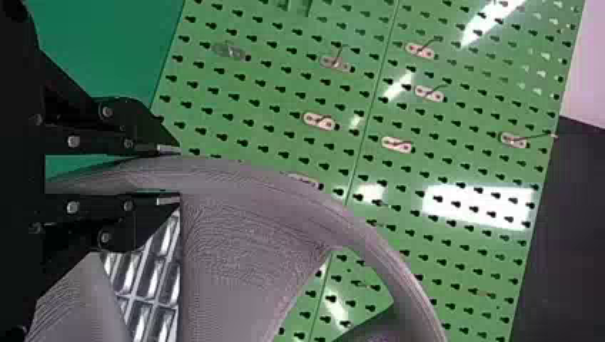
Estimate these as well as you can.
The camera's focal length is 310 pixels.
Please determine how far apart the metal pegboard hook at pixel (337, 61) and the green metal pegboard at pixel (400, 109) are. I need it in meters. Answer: 0.192
